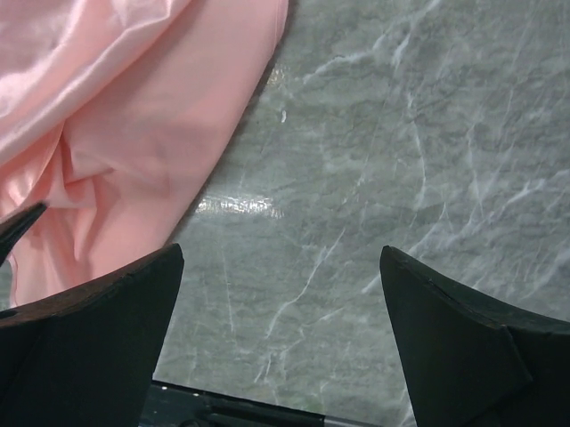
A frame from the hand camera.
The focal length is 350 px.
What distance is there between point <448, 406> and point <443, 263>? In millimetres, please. Approximately 200 mm
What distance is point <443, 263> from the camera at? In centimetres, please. Approximately 26.9 cm
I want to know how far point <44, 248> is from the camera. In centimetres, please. Approximately 33.6 cm
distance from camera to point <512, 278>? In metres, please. Approximately 0.261 m
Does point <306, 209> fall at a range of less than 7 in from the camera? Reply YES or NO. NO
